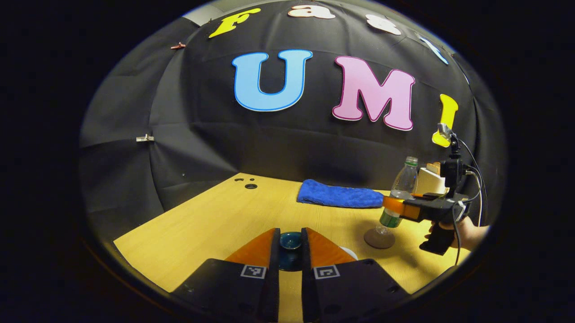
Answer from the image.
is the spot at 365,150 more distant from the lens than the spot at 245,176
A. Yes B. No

B

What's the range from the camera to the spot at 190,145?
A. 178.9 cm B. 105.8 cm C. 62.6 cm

C

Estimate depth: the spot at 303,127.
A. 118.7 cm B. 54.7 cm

B

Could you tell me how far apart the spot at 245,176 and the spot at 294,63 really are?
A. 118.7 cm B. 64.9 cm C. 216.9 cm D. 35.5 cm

B

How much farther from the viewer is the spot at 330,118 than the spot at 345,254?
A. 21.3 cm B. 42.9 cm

B

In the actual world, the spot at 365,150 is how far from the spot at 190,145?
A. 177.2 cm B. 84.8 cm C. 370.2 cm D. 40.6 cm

B

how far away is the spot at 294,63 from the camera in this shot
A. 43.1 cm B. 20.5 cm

A

